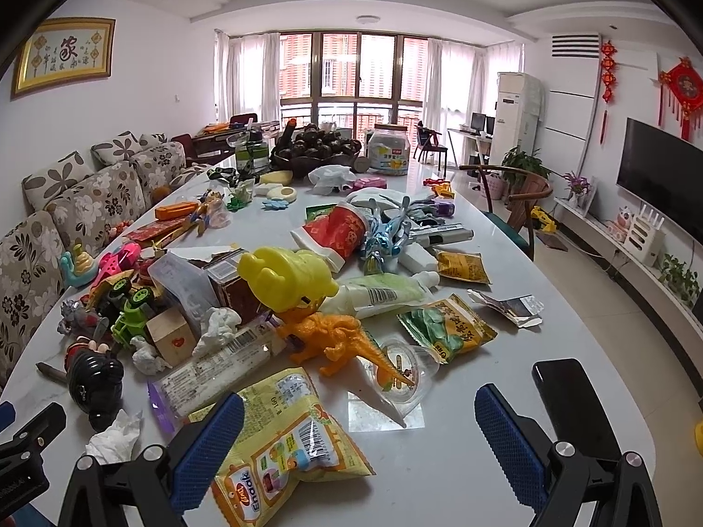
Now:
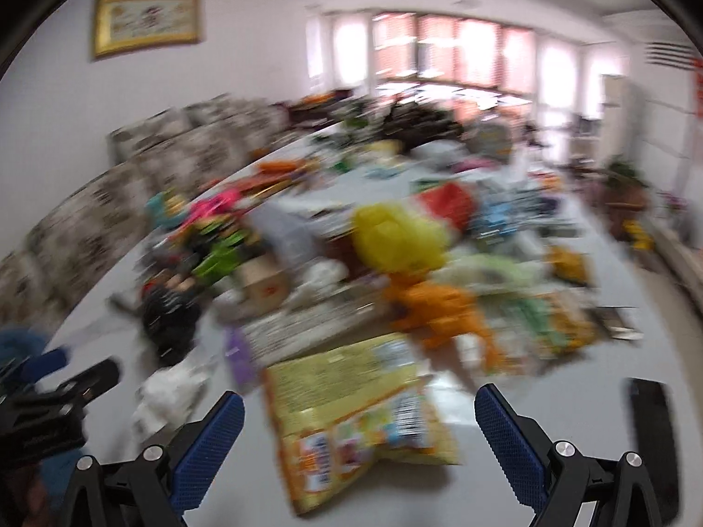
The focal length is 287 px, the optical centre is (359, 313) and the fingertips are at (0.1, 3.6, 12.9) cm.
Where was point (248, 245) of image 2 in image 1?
[154, 300]
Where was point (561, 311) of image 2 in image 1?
[454, 315]
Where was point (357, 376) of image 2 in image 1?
[264, 412]
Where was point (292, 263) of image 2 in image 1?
[194, 313]
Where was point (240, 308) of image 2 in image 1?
[156, 362]
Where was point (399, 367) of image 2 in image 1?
[299, 398]
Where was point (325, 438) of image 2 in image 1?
[248, 471]
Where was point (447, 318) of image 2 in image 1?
[339, 345]
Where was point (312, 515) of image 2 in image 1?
out of view
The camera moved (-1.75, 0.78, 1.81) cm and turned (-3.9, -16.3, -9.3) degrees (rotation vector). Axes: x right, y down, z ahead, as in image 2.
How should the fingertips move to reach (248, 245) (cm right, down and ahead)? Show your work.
In image 1: (154, 300)
Lens distortion: too large to triangulate
Estimated depth ≈ 24.2 cm
Right of the camera ≈ -10.1 cm
Down from the camera ≈ -6.2 cm
Offset = (right, down, depth) − fingertips = (-10.1, -6.2, 24.2) − (0.1, 3.6, 12.9) = (-10.2, -9.8, 11.3) cm
Is that point where the fingertips would close? no
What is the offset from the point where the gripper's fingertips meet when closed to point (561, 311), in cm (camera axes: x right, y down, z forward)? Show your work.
In image 1: (454, 315)
Lens distortion: too large to triangulate
Estimated depth ≈ 19.8 cm
Right of the camera ≈ 17.0 cm
Down from the camera ≈ -0.2 cm
Offset = (right, down, depth) − fingertips = (17.0, -0.2, 19.8) − (0.1, 3.6, 12.9) = (16.9, -3.8, 6.9) cm
Is that point where the fingertips would close? no
